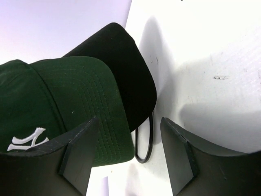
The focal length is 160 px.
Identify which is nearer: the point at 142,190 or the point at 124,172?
the point at 142,190

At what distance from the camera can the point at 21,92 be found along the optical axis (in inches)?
5.91

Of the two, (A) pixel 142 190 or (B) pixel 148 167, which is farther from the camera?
(A) pixel 142 190

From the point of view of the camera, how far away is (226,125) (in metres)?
0.099

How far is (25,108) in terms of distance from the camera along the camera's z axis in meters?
0.151

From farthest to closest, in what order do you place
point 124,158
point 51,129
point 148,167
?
point 148,167
point 124,158
point 51,129

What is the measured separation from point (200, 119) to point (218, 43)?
5.5 cm

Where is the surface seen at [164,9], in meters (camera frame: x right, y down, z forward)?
(0.038, -0.096, 0.175)

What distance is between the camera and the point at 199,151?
0.067m

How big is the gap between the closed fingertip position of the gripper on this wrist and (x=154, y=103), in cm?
5.5

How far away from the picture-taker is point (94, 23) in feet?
1.205

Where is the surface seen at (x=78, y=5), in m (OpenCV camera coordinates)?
(-0.103, -0.185, 0.322)

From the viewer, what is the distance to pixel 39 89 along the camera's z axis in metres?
0.152

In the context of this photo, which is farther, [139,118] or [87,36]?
[87,36]

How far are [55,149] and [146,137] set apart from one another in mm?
185

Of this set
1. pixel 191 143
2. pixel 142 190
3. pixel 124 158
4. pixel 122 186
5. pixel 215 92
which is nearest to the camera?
pixel 191 143

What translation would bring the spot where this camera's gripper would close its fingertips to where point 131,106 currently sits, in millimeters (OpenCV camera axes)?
(5, -8, 37)

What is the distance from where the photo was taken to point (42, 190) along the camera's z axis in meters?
0.063

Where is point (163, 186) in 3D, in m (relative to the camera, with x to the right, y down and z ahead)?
(0.040, 0.107, 0.192)

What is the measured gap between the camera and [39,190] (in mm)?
61

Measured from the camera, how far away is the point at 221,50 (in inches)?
3.97

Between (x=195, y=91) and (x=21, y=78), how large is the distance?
0.517 ft

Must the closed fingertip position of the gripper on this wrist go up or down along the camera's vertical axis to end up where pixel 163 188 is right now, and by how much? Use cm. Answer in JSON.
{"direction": "down", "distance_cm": 9.0}

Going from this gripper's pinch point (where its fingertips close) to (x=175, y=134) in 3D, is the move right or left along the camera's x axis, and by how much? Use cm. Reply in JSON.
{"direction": "right", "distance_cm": 3.1}

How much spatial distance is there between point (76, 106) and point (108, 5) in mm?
261

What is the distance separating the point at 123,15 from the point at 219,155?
364 millimetres

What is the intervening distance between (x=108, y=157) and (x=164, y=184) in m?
0.076
